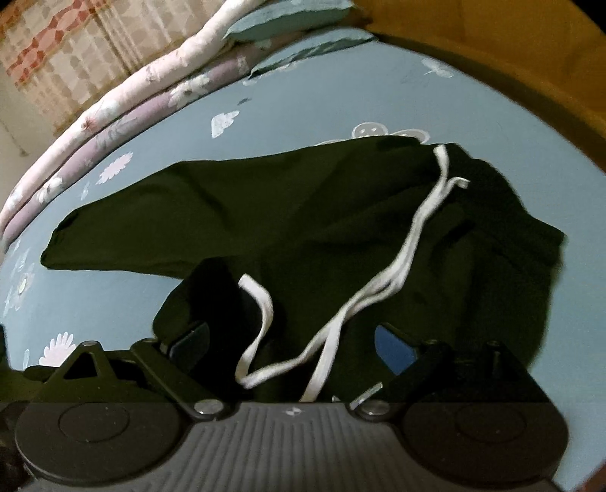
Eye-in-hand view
(1) Pick the farther one: the point at (252,377) or the point at (342,47).
Solution: the point at (342,47)
(2) Taking depth into account, what's the distance between the point at (169,279) and the point at (524,295)?
Solution: 363 millimetres
(3) Depth estimate for the point at (169,279), please.
Solution: 319 millimetres
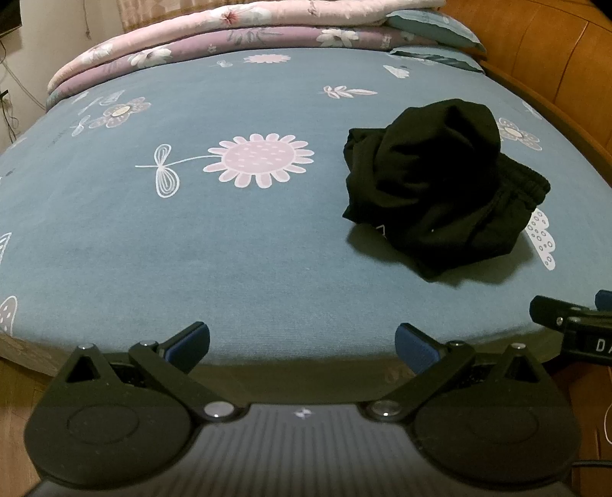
(4) Pick the farther one: the point at (151,369) or the point at (148,63).
Solution: the point at (148,63)
(5) Taking depth into account, what's the distance between the point at (371,70) and the point at (151,369)?
Solution: 857 millimetres
(6) Depth estimate for the point at (371,70), please.
Solution: 668 millimetres
